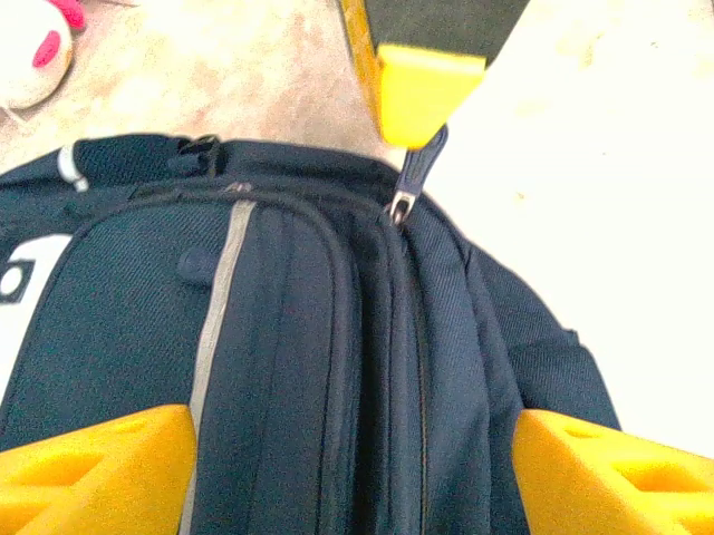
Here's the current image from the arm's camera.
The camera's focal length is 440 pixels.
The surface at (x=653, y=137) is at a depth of 244 millimetres.
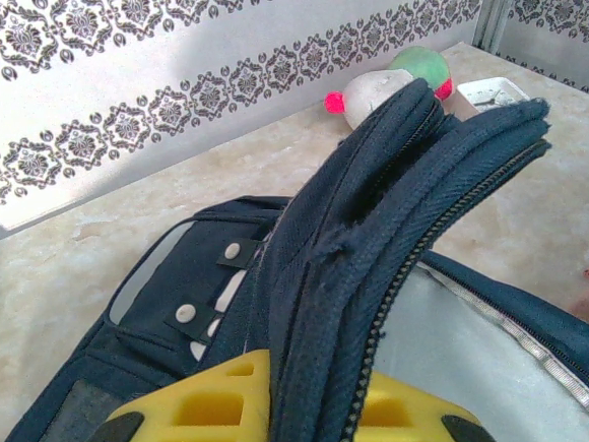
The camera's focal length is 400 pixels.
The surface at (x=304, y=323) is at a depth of 65 millimetres.
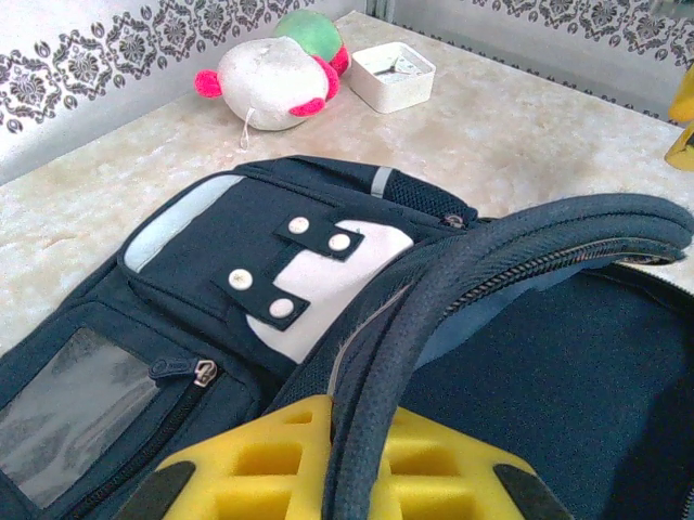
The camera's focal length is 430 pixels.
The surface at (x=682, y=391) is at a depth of 174 millimetres.
